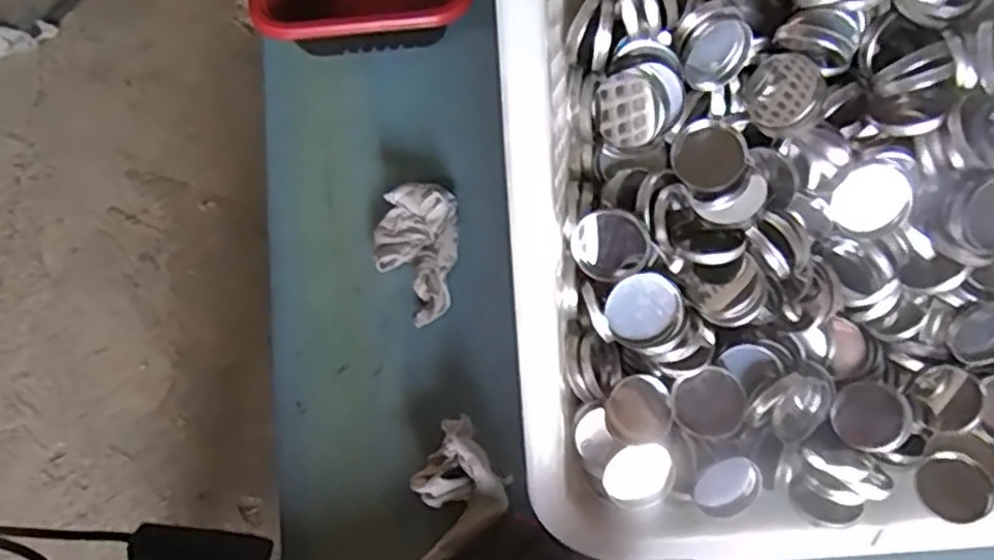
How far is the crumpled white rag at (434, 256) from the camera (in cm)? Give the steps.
Edge pixels: (417, 182), (417, 327)
Physical size ≈ 9.4 cm
Size in the image = 327 - 182 = 145 px
Focal length ≈ 760 px
Depth = focal length * physical size / size in the image = 760 * 9.4 / 145 = 49.3 cm
